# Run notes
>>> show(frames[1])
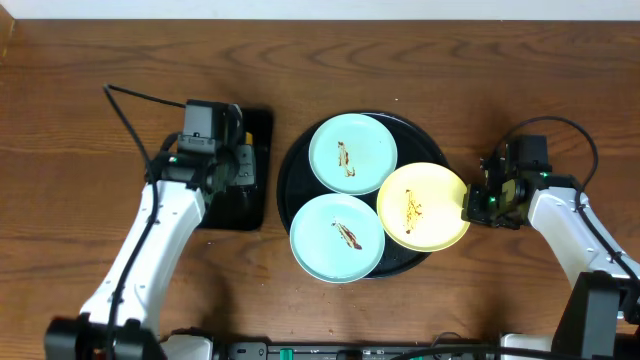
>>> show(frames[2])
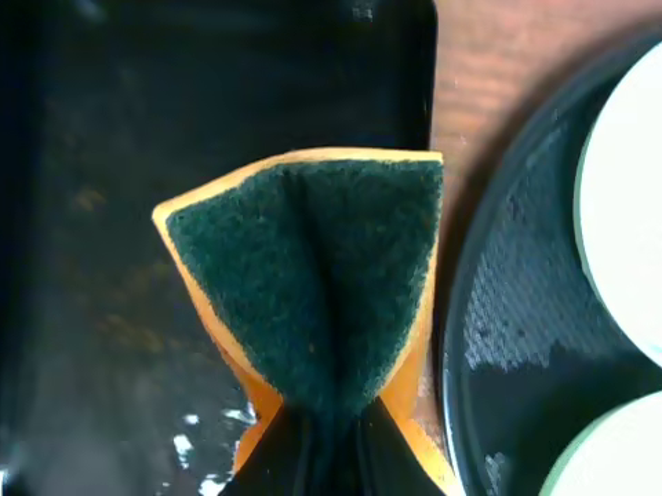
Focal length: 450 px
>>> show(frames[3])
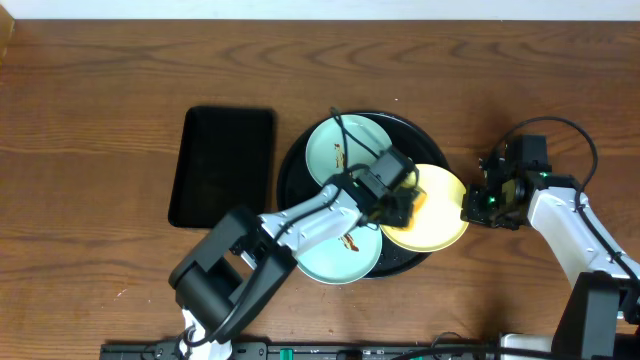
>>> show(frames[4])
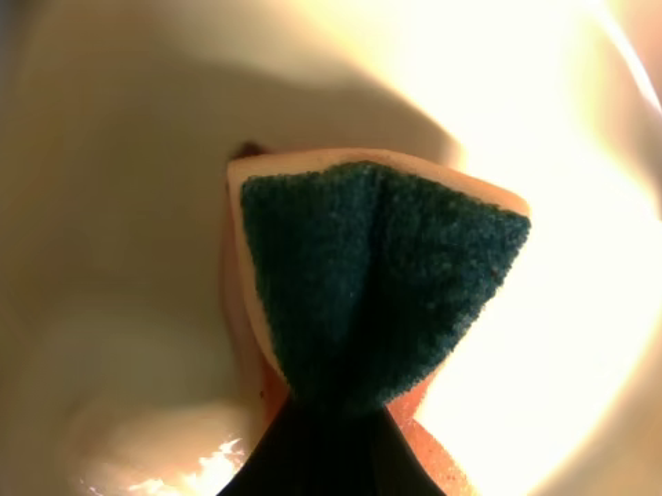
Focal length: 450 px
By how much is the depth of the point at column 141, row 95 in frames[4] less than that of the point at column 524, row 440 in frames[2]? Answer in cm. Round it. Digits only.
14
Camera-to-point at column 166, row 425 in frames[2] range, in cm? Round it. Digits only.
21
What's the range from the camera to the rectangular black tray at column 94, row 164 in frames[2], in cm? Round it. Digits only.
21
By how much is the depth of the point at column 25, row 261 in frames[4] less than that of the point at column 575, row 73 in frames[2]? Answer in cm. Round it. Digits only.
15
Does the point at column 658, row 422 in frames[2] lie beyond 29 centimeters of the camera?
No
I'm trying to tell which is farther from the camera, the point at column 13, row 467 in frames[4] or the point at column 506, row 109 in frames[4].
point at column 506, row 109 in frames[4]
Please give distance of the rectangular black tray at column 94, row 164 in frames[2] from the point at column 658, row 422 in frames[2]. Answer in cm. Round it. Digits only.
30
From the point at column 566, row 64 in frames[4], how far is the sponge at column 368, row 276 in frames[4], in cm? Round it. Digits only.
8
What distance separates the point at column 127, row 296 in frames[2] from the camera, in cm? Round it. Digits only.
21
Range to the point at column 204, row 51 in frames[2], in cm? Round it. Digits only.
22
